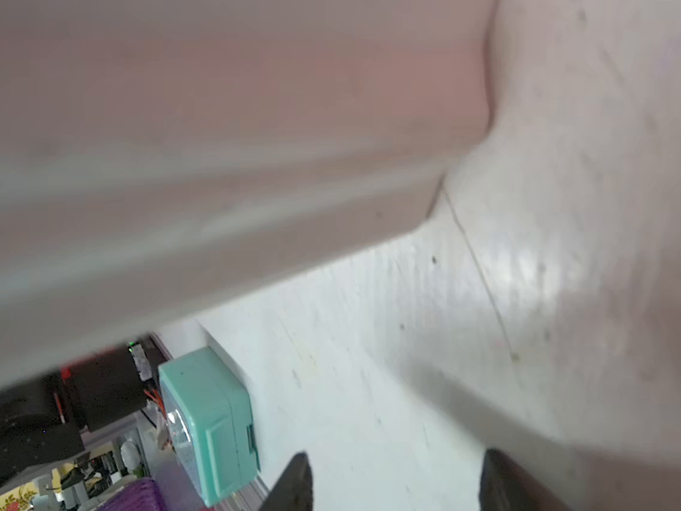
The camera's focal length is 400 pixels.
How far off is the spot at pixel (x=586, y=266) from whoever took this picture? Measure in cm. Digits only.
6.1
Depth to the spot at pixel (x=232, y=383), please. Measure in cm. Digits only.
23.5
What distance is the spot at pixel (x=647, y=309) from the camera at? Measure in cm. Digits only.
5.5
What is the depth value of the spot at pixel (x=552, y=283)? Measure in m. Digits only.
0.067
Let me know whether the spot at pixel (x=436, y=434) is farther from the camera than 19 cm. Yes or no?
no
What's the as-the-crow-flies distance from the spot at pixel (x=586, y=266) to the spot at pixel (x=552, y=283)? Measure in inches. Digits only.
0.3
